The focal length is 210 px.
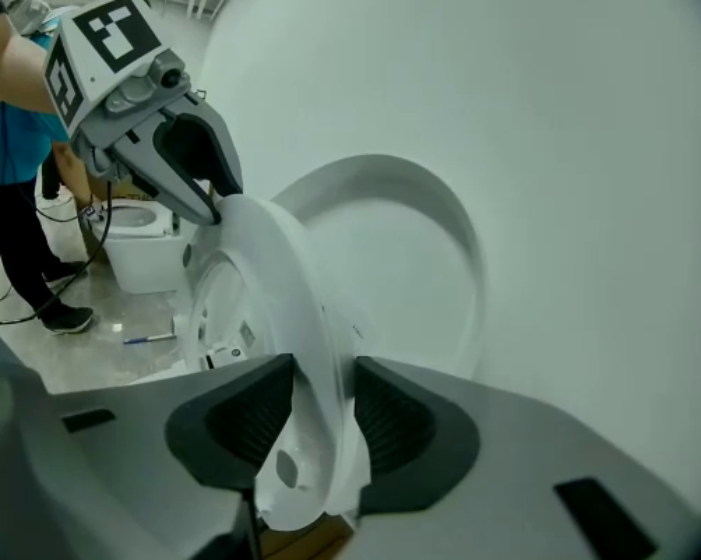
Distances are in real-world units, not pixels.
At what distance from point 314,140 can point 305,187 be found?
0.145m

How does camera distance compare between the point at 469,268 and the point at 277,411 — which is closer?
the point at 277,411

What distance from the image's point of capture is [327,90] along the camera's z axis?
12.45 inches

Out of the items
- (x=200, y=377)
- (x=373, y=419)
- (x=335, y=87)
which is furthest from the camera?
(x=335, y=87)

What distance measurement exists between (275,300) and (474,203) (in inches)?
8.55

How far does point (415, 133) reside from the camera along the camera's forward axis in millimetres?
234

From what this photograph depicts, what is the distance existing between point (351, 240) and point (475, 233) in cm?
14.9

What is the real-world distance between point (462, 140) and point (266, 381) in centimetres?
29.1

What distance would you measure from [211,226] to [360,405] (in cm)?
17.8

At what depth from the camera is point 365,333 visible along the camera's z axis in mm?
268

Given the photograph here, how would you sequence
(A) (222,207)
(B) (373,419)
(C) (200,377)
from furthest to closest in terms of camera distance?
1. (A) (222,207)
2. (B) (373,419)
3. (C) (200,377)

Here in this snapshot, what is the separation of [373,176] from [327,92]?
0.259 meters

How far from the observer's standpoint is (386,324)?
0.827ft

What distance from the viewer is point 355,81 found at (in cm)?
28.0

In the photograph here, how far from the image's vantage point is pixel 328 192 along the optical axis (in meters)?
0.276

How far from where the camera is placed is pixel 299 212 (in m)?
0.306

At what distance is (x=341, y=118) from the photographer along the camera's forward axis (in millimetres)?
301

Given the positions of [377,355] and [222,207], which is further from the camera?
[377,355]

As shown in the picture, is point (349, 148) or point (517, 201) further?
point (349, 148)

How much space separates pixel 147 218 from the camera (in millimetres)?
738

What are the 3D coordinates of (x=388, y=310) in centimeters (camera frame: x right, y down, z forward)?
(4.5, 3.6, 25.0)

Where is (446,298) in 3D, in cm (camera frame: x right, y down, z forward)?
(10.0, 2.0, 21.5)

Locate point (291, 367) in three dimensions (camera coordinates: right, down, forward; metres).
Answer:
(-0.031, 0.048, 0.108)
